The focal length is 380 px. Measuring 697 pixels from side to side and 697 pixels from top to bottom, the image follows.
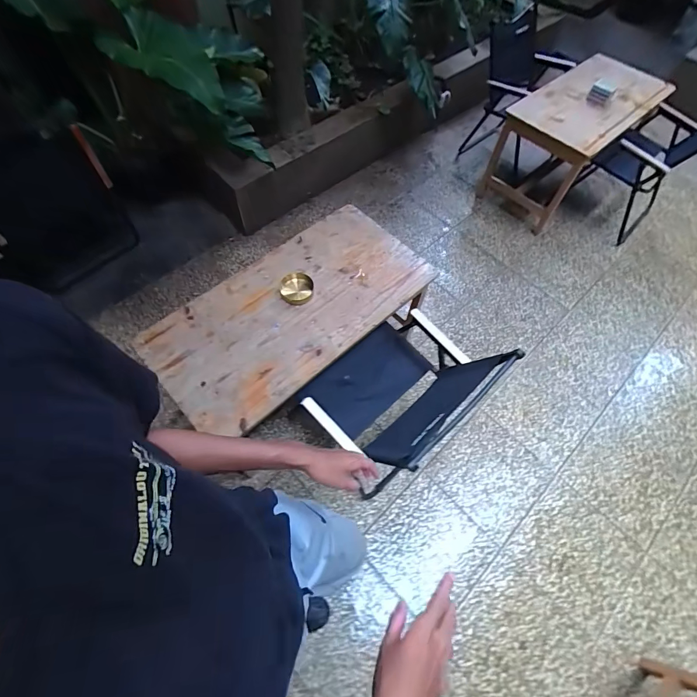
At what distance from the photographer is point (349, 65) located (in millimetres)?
2387

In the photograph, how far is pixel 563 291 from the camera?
6.579ft

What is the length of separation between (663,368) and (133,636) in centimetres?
221.3

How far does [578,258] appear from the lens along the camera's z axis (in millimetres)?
2090

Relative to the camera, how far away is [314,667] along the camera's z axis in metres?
1.241

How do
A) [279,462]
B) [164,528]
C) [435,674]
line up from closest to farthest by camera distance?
[164,528] < [435,674] < [279,462]

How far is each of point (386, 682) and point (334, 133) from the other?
233.3cm

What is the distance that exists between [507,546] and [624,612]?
0.417m

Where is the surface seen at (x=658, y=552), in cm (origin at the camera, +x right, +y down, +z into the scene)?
(115.3, 75.8, 141.9)

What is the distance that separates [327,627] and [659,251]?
251.4 cm

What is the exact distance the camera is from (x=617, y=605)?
1.335m

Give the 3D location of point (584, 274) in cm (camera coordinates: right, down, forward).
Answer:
(126.9, -39.7, 205.2)

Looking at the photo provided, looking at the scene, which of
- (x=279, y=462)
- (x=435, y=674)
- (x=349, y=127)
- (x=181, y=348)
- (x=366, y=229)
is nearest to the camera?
(x=435, y=674)

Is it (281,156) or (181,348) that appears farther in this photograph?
(281,156)

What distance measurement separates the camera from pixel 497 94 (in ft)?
7.233

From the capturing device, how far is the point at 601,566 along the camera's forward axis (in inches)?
54.83

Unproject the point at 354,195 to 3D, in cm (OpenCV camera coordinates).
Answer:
(3.3, -91.6, 228.2)

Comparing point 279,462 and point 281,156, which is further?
point 281,156

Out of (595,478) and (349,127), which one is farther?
(349,127)

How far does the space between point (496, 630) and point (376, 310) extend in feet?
3.803

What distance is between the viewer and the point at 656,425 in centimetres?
166.4

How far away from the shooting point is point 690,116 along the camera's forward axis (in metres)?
2.025

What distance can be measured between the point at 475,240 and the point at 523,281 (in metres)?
0.353
